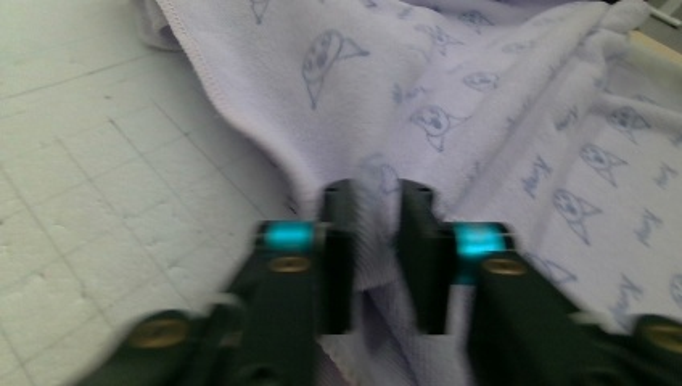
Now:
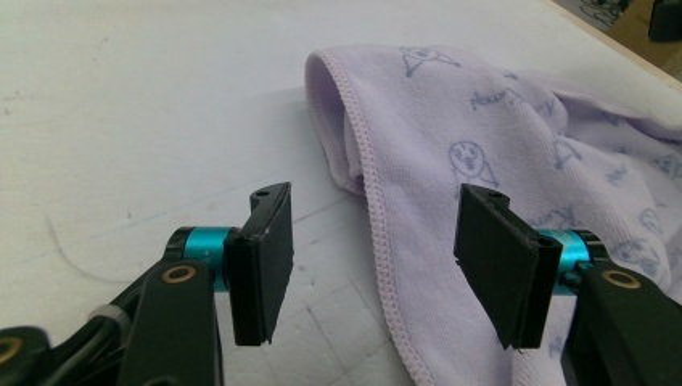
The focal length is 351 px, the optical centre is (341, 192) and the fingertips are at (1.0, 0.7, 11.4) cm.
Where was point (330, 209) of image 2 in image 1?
[138, 61]
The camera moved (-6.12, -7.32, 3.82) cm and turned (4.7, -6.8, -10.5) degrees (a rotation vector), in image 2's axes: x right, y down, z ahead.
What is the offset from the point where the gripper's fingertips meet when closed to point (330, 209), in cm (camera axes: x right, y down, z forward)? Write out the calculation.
In image 1: (138, 61)
Lens distortion: small
With the camera's turn undone = (138, 61) rotated by (-4.7, 6.8, 10.5) degrees = (217, 71)
Disparity in y = 71 - 209 = -138 px
Pixels from centre = 71 - 192 = -121 px
Depth = (focal length · move down - pixels from centre · move ahead) / disparity = (351 · (-7.32) - (-121) · 3.82) / (-138) = (-2569.32 - (-462.22)) / (-138) = -2107.1 / (-138) = 15.3 cm
Right of the camera = (x - centre x) · depth / focal length = (330 - 341) · 15.3 / 351 = -0.5 cm
Down from the camera = (y - centre y) · depth / focal length = (209 - 192) · 15.3 / 351 = 0.7 cm
Offset = (right, down, depth) - fingertips = (-0.5, 0.7, 15.3) - (1.0, 0.7, 11.4) = (-1.5, 0.0, 3.9) cm
Would closing now pinch that exact spot? no
